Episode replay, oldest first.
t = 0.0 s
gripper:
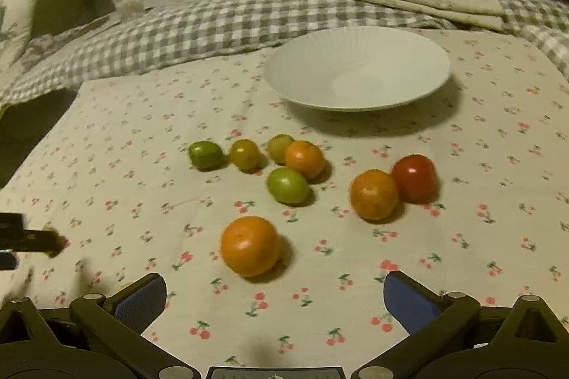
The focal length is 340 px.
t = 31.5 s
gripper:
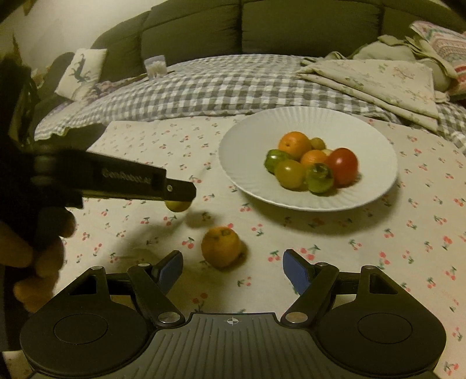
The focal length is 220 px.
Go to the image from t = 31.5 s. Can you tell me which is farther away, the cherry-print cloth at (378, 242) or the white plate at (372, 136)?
The white plate
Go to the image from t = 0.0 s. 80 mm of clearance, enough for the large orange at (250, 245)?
Yes
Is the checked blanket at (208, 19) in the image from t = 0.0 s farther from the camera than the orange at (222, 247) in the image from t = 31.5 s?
Yes
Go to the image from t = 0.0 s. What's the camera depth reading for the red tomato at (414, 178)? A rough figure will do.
239 mm
